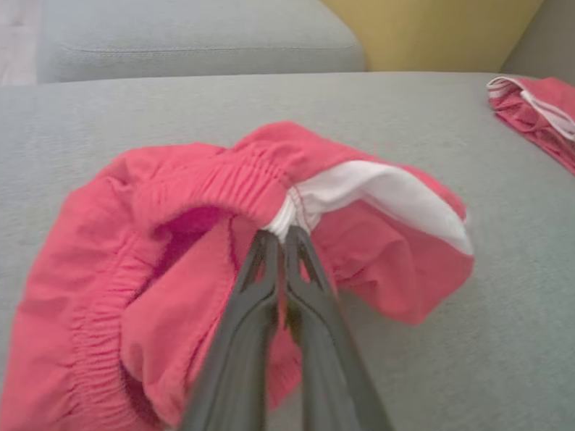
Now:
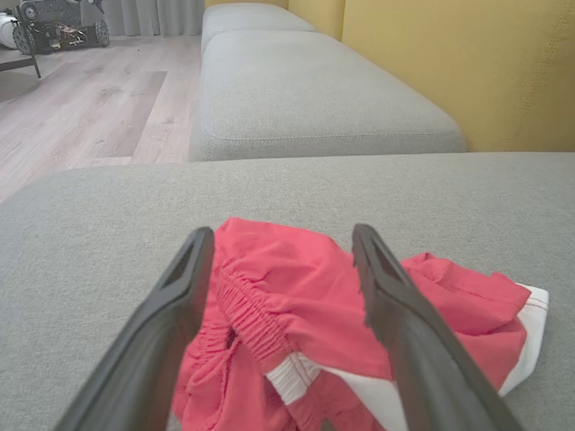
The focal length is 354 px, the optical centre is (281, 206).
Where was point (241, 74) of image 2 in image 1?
out of view
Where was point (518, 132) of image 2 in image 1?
[415, 49]
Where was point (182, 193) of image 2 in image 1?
[14, 134]
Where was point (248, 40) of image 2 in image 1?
out of view
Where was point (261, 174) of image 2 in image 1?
[129, 101]
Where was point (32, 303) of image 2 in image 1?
out of view
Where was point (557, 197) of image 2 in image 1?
[454, 124]
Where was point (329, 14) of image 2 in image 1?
out of view
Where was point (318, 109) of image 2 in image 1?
[202, 13]
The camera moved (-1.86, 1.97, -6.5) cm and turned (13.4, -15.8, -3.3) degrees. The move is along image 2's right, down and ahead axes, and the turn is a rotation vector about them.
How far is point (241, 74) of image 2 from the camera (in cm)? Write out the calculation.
Match in image 1: out of view, so can't triangulate
Depth ≈ 89.1 cm
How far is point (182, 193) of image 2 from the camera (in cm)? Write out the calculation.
Match in image 1: (14, 134)
Lens distortion: too large to triangulate
Depth ≈ 41.5 cm
